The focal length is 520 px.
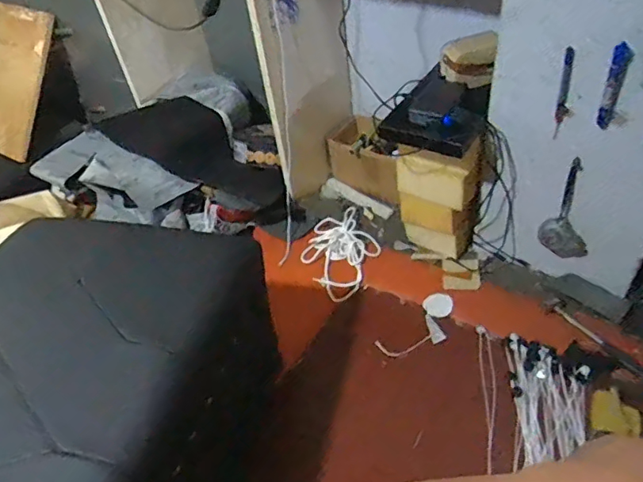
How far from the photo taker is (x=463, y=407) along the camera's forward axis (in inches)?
39.86

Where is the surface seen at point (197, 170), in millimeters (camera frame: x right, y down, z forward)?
(-325, -186, 1365)

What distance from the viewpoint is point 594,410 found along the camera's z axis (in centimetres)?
91.8

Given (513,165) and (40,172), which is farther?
(40,172)

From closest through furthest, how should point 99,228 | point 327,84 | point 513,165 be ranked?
point 99,228 < point 513,165 < point 327,84

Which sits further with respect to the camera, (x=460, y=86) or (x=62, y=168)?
(x=62, y=168)

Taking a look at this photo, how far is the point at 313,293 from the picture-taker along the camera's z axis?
116.8 centimetres

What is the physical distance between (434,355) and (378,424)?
0.18 meters

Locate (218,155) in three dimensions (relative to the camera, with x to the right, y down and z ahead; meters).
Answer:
(-0.273, -0.227, 1.376)

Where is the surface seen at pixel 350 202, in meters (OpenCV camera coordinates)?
(0.077, -0.102, 1.360)

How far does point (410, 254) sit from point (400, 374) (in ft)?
1.05

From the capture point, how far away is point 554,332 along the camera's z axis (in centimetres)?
102.8

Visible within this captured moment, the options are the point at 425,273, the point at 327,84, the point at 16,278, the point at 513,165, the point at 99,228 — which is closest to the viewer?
the point at 16,278

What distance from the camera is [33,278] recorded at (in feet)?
2.47

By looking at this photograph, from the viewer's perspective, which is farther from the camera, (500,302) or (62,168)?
(62,168)

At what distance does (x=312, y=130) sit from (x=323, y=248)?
0.32 meters

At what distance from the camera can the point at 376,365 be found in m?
1.03

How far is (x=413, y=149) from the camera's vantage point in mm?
1025

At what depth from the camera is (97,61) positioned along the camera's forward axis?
143.9 cm

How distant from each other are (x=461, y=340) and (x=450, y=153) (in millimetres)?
384

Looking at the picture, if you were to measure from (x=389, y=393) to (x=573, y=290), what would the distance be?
50.5 centimetres

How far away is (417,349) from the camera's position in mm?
1056

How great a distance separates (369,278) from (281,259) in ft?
0.70
